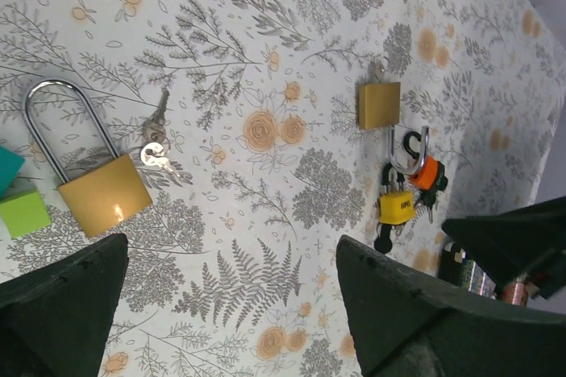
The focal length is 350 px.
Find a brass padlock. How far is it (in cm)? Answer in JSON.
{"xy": [105, 196], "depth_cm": 25.7}
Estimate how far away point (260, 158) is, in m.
0.346
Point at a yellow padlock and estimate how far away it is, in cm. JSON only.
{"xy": [397, 207], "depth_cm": 43.4}
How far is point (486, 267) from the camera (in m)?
0.319
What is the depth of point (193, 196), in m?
0.314
